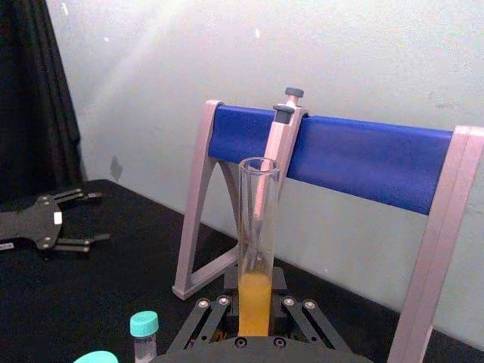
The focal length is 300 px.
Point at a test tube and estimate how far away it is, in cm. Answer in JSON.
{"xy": [266, 178], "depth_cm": 10.9}
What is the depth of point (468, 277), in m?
0.341
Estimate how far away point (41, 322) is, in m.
0.373
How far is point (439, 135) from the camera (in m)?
0.228
